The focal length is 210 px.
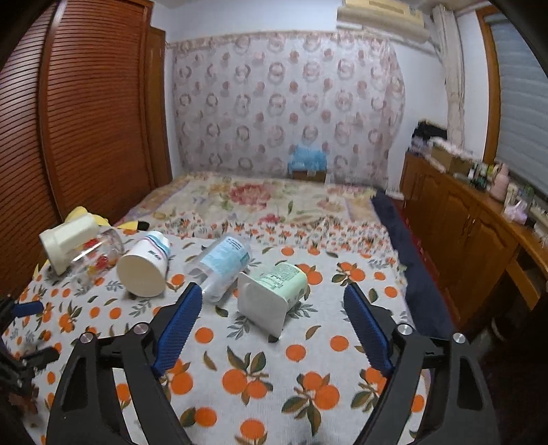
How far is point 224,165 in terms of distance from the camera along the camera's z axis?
2128mm

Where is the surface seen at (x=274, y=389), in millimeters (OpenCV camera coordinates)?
(1, 150, 158)

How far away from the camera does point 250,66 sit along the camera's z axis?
1.547 m

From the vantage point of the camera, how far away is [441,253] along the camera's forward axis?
111.5 cm

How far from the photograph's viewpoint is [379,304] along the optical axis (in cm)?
24.2

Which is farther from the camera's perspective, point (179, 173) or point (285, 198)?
point (179, 173)

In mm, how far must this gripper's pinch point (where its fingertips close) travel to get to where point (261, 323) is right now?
109

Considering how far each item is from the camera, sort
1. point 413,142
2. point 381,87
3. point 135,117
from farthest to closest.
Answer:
point 413,142 > point 381,87 > point 135,117

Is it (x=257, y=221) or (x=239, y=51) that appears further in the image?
(x=239, y=51)

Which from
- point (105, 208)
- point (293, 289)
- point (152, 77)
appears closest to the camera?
point (293, 289)

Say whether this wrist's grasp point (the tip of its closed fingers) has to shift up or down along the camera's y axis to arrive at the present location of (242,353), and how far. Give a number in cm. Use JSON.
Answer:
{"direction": "down", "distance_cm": 9.2}

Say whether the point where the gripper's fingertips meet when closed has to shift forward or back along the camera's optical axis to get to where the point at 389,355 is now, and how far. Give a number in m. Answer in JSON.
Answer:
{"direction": "back", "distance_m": 0.072}

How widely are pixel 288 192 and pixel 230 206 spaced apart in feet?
1.176

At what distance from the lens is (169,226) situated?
830mm

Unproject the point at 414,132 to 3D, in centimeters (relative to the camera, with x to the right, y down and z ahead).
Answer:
(139.0, -95.9, 157.3)

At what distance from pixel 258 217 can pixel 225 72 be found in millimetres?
1653

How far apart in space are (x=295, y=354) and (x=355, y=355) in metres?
0.066

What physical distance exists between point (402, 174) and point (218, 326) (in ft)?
7.351

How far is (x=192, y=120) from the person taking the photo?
74.81 inches

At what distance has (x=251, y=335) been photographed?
0.693 ft

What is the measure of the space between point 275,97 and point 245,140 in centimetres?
53.2

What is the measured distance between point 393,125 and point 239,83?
4.994ft

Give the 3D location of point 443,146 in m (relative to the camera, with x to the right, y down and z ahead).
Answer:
(1.272, -0.626, 1.101)

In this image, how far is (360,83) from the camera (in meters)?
1.460

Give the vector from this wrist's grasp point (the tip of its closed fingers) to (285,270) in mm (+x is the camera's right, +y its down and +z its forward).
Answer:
(12, 8, 102)

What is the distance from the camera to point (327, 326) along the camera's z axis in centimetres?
22.0

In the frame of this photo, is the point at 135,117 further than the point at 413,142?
No
